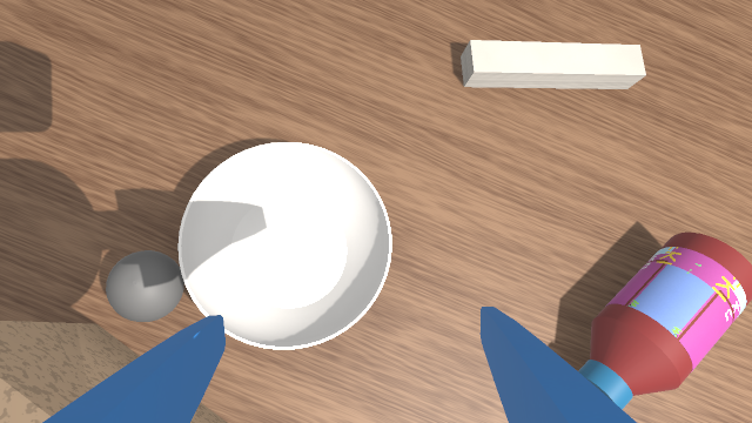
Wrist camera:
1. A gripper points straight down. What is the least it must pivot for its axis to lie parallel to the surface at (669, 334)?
~78 degrees.
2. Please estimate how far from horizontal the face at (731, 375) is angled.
~0 degrees.
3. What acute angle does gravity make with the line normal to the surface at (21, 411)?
~0 degrees.
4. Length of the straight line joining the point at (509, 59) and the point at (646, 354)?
~207 mm.
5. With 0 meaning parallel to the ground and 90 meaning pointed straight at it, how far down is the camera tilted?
~74 degrees.
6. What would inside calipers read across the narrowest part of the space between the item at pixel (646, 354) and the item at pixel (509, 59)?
~118 mm.
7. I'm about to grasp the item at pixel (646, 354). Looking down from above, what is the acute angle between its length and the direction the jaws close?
~39 degrees.
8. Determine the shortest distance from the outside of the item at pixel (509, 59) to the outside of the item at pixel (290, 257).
~114 mm.
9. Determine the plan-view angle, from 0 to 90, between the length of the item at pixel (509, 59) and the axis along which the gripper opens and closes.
~2 degrees.
